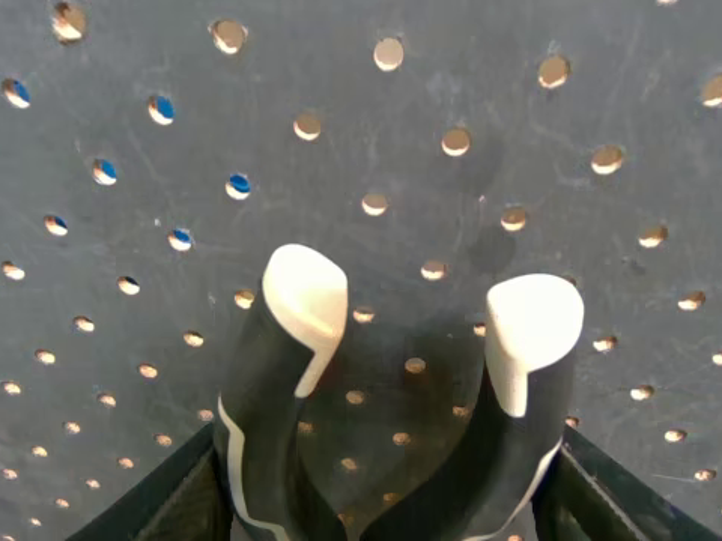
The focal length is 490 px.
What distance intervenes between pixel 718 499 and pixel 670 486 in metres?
0.014

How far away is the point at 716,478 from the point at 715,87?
10.1 cm

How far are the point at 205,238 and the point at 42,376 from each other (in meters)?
0.066

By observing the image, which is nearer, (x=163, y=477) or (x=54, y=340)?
(x=163, y=477)

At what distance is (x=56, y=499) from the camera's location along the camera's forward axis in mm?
157

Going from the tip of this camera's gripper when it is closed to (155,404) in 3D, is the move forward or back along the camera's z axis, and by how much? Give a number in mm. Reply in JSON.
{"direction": "forward", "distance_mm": 31}

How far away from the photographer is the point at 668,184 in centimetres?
8.4

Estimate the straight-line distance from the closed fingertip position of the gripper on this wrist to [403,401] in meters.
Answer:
0.024

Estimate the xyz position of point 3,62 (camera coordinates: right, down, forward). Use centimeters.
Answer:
(-6.2, -3.6, 8.5)

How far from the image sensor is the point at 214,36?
79 mm

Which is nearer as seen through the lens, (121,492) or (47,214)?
(121,492)

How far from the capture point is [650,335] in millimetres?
101

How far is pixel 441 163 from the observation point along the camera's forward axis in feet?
0.283

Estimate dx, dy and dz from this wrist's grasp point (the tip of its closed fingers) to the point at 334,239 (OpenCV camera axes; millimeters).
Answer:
(-7, -42, 0)

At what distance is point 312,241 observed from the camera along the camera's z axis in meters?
0.097

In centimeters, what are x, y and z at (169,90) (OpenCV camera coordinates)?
(-3.3, -3.1, 8.5)

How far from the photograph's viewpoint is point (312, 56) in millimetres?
79

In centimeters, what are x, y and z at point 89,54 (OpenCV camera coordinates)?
(-4.6, -3.7, 8.3)

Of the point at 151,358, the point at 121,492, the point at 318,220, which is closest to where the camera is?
the point at 121,492

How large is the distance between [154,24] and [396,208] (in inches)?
1.99

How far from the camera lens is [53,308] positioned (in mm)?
113

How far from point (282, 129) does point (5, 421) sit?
121 mm

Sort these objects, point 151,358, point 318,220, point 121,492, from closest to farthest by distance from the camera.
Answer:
point 121,492 → point 318,220 → point 151,358

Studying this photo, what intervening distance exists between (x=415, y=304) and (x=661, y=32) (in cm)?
6.3

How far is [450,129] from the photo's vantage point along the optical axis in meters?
0.083

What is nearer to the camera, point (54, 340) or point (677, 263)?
point (677, 263)

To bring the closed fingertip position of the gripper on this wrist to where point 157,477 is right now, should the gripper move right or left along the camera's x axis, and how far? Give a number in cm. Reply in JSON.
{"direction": "left", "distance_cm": 3.7}
